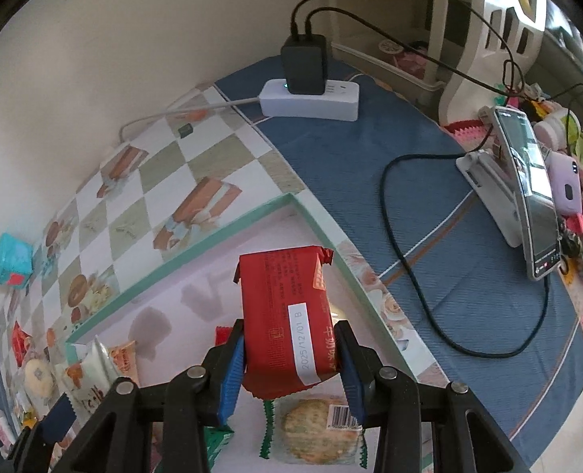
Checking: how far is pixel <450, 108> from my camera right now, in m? The camera is 0.226 m from pixel <450, 108>.
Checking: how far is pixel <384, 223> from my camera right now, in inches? It's 7.9 in away.
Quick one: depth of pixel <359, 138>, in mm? The camera is 247 mm from pixel <359, 138>.
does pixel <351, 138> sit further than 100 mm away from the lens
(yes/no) yes
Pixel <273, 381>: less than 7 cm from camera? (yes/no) no
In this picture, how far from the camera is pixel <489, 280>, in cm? 16.6 cm or so.
